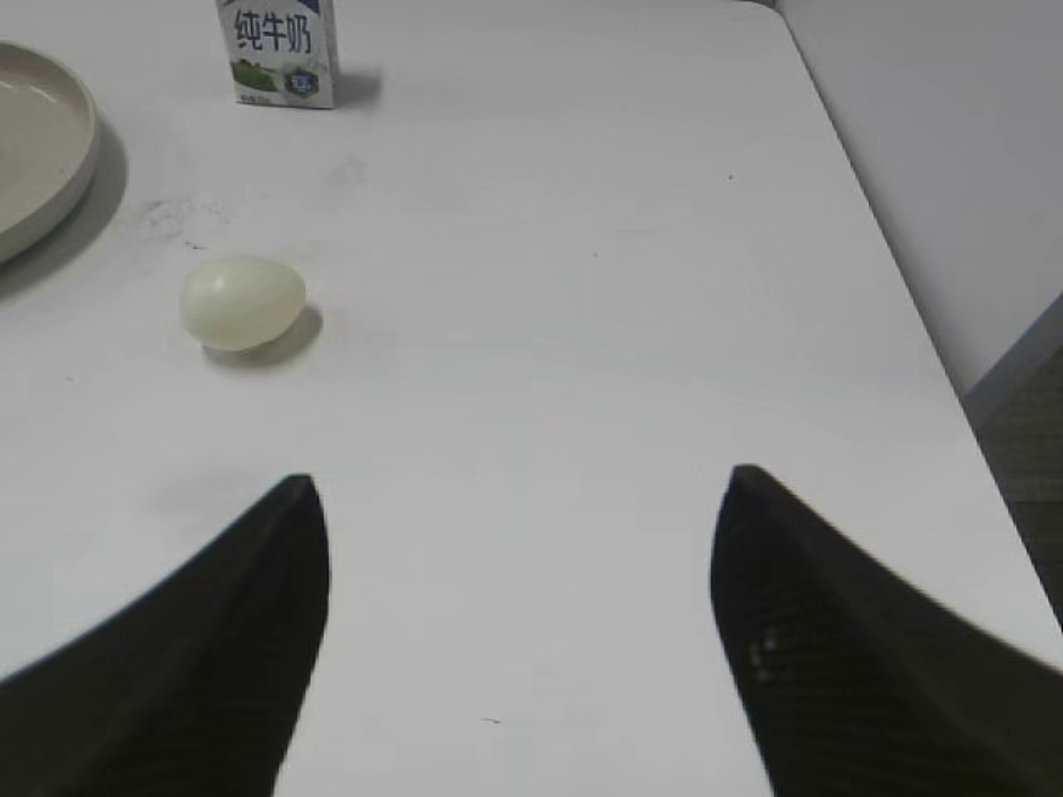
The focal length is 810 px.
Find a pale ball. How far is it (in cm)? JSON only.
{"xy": [243, 303], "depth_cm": 38.6}
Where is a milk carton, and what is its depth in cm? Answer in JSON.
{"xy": [276, 50], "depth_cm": 50.9}
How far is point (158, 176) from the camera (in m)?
0.497
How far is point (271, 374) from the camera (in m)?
0.408
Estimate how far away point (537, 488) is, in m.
0.371
